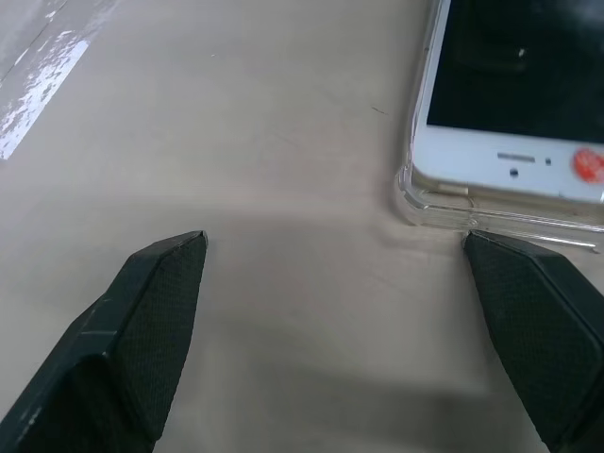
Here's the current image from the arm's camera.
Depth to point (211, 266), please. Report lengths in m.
approx. 0.106 m
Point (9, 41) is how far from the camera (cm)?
approx. 16.9 cm
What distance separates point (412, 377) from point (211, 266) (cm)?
approx. 6.0 cm
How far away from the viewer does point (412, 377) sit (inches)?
approx. 3.4 in
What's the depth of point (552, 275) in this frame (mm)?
approx. 67 mm
